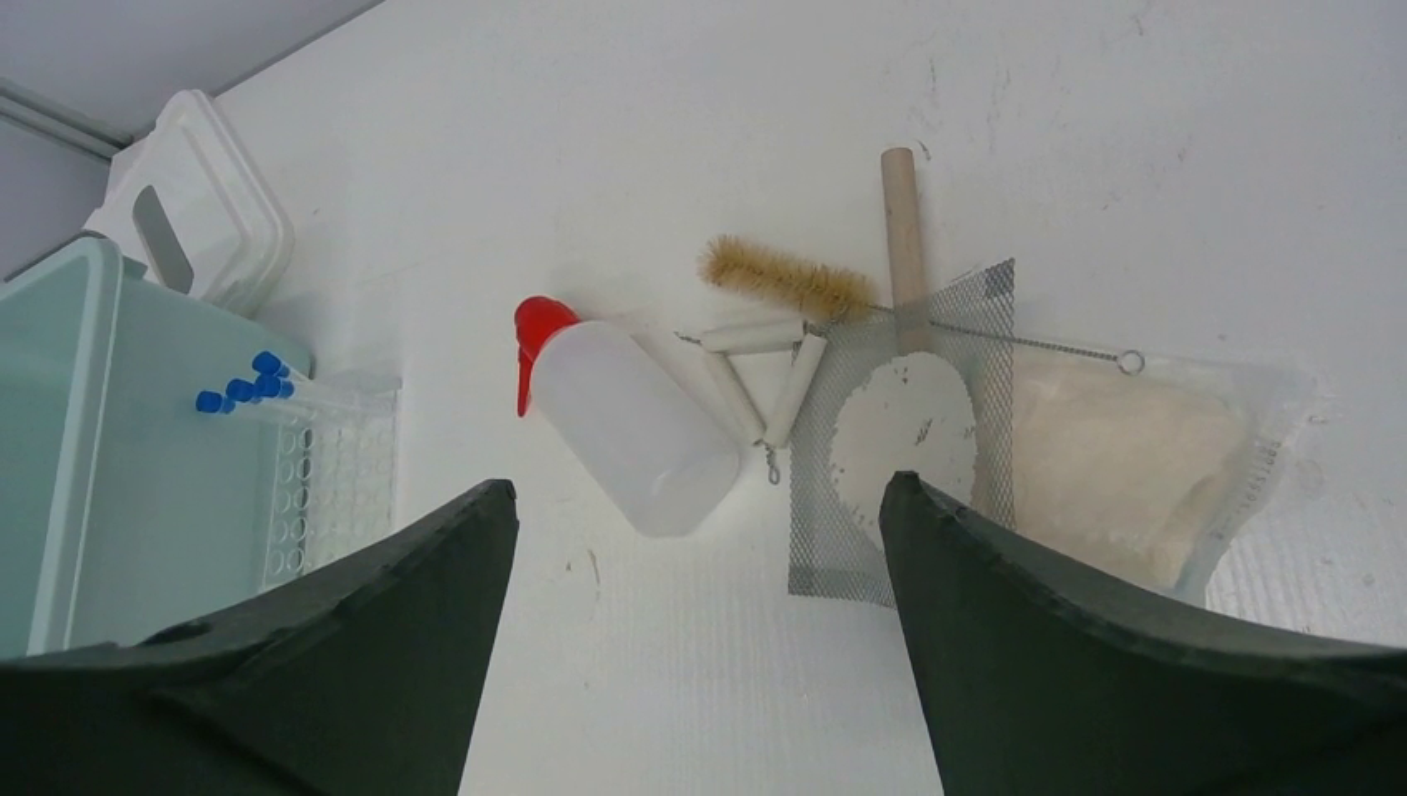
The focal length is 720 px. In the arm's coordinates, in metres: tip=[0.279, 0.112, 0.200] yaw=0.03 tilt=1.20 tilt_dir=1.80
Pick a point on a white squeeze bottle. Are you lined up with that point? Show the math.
White squeeze bottle: at (647, 440)
Where the gripper would land, going straight down: (900, 547)
Offset right in the picture ≈ -0.096 m
Offset up in the picture ≈ 0.048 m
Picture right, in the arm's axes = (cos(yaw), sin(yaw)) = (cos(0.03), sin(0.03)) = (1.000, 0.030)
Picture up, in the arm's axes = (-sin(yaw), cos(yaw)) = (-0.030, 1.000)
Move = offset right * picture right + offset up * picture up = -0.096 * (1.000, 0.030) + 0.048 * (-0.030, 1.000) = (-0.097, 0.045) m
Target = tip + move = (0.279, 0.112) + (-0.097, 0.045) = (0.182, 0.157) m
Distance to move = sqrt((-0.097)^2 + 0.045^2) = 0.107 m
Lined up (within 0.02 m)? 0.107 >= 0.02, so no
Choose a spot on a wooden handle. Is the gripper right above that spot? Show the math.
Wooden handle: at (896, 161)
Where the gripper would land, going straight down: (900, 547)
Offset right in the picture ≈ 0.018 m
Offset up in the picture ≈ 0.167 m
Picture right, in the arm's axes = (cos(yaw), sin(yaw)) = (cos(0.03), sin(0.03)) = (1.000, 0.030)
Picture up, in the arm's axes = (-sin(yaw), cos(yaw)) = (-0.030, 1.000)
Move = offset right * picture right + offset up * picture up = 0.018 * (1.000, 0.030) + 0.167 * (-0.030, 1.000) = (0.013, 0.168) m
Target = tip + move = (0.279, 0.112) + (0.013, 0.168) = (0.292, 0.280) m
Distance to move = sqrt(0.013^2 + 0.168^2) = 0.169 m
Lined up (within 0.02 m)? 0.169 >= 0.02, so no
